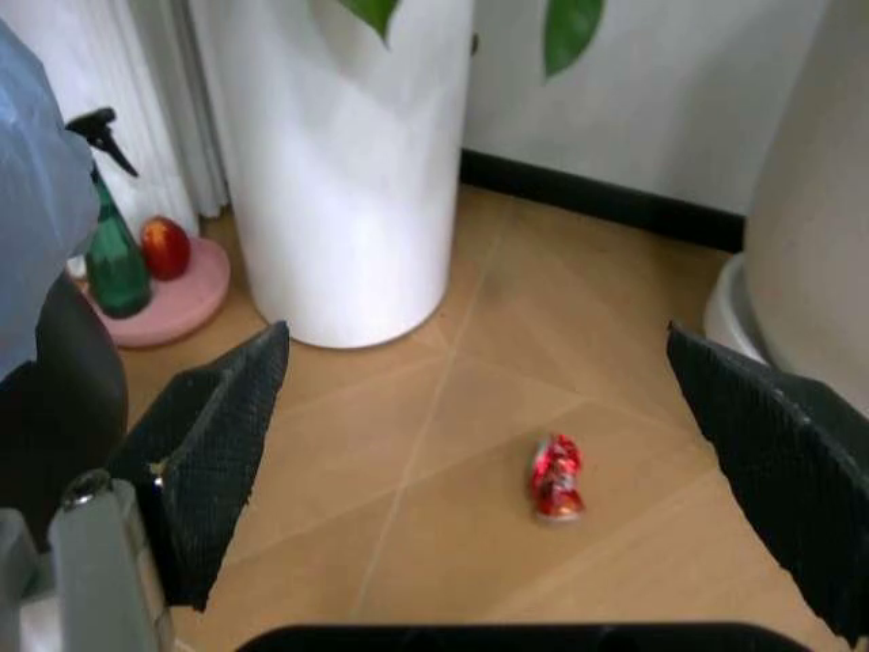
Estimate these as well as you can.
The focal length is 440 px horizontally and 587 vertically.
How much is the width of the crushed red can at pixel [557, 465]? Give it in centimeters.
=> 5.0 centimeters
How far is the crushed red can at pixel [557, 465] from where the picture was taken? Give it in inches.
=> 19.7 inches
